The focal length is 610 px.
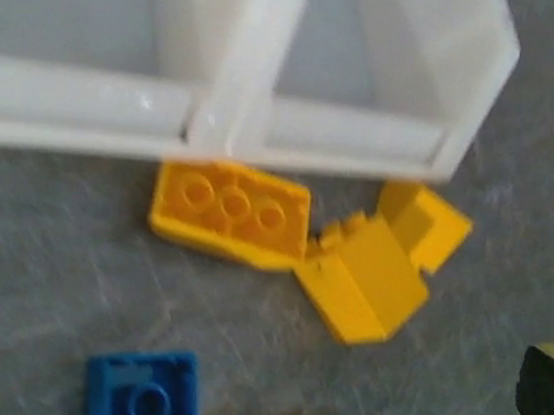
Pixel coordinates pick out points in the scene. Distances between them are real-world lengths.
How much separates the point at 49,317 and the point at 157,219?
50mm

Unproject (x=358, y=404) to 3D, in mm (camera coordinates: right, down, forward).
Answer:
(33, 81, 267)

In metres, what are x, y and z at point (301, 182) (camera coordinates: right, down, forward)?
(0.010, -0.012, 0.282)

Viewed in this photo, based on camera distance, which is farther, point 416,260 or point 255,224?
point 416,260

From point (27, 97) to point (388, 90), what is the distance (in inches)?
7.39

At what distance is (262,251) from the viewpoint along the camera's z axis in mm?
235

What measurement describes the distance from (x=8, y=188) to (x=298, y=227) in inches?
4.35

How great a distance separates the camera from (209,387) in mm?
232

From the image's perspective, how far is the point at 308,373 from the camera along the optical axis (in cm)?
25.8

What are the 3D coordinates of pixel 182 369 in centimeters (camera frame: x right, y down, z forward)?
(-3.2, 5.3, 20.6)

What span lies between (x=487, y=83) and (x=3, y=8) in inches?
7.86

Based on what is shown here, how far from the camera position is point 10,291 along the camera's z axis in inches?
7.89

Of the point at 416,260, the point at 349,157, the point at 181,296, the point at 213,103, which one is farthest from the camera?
the point at 416,260

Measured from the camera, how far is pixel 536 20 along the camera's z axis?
1.415 feet

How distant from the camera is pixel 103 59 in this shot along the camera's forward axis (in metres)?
0.238

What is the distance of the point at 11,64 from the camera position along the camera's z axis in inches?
6.99

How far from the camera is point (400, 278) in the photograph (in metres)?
0.255

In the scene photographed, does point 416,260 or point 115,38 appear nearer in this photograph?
point 115,38

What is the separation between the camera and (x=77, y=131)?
0.191m

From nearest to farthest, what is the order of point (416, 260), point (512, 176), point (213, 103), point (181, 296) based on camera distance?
point (213, 103) → point (181, 296) → point (416, 260) → point (512, 176)

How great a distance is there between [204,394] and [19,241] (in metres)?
0.087

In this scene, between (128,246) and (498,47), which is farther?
(498,47)

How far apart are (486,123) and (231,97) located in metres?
0.206
